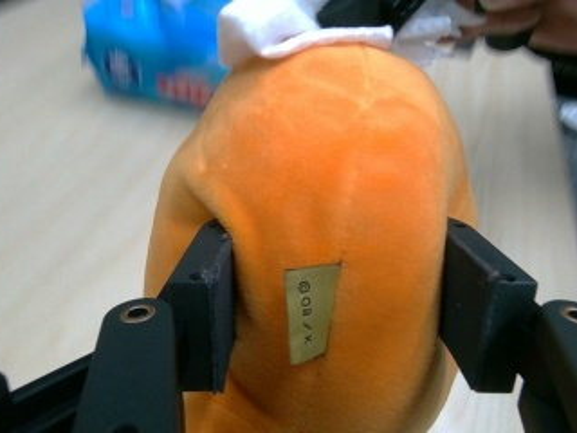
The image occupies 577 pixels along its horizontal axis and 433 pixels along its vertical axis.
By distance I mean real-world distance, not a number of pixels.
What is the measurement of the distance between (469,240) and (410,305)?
1.9cm

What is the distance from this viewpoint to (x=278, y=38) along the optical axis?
96 mm

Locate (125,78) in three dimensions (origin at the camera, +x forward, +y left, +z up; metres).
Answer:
(0.308, 0.127, 0.108)

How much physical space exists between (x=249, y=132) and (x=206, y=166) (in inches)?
0.50

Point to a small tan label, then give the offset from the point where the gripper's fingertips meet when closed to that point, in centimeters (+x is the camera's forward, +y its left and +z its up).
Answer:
(312, 313), offset (-3.7, 0.7, -1.1)

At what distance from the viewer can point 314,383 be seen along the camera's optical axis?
79mm

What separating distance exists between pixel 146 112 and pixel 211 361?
29.2 centimetres

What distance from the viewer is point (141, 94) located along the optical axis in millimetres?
315

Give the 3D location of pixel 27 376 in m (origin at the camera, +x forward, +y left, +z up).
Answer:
(0.181, 0.120, -0.073)

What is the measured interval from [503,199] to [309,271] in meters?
0.23

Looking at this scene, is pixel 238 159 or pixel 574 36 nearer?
pixel 238 159

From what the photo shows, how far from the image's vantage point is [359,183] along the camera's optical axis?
7.5 cm

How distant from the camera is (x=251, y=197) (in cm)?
8.0

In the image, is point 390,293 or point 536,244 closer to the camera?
point 390,293

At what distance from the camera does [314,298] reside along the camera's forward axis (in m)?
0.08

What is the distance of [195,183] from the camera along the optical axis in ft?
0.29

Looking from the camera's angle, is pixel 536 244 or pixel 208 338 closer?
pixel 208 338

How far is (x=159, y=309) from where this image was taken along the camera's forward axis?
0.213 feet
